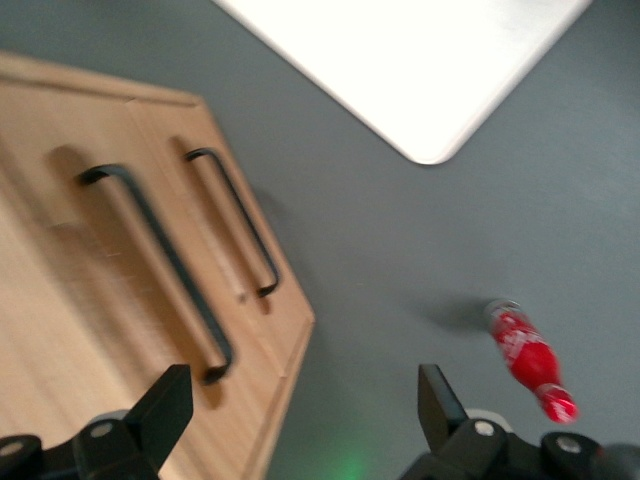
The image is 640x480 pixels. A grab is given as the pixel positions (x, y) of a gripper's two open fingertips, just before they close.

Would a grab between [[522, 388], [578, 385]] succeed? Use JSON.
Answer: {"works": true}

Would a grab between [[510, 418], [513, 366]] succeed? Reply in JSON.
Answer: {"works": false, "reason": "misses"}

